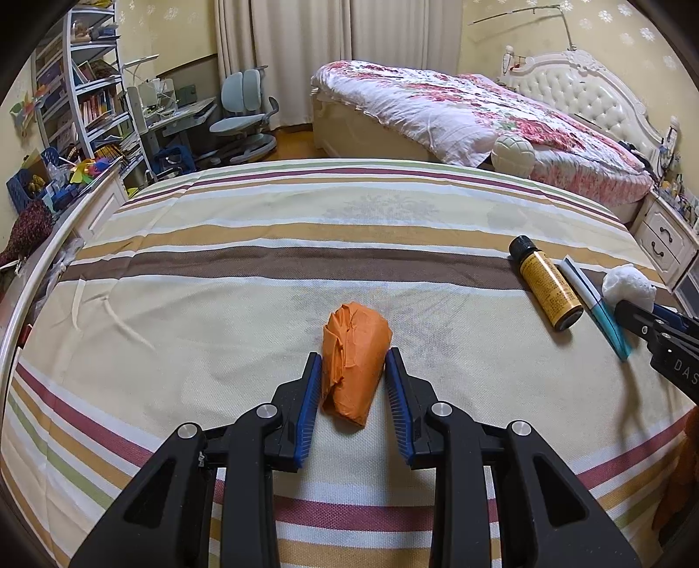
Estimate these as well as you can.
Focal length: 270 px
Could a parallel gripper set to 60mm close around the orange snack bag at (358, 336)? -> yep
Tell me the distance between the camera and the small brown bottle at (562, 306). -> I'd estimate 121mm.
Can you tell me which is farther away, the orange snack bag at (358, 336) or the striped bed cover at (200, 300)? -> The more distant is the striped bed cover.
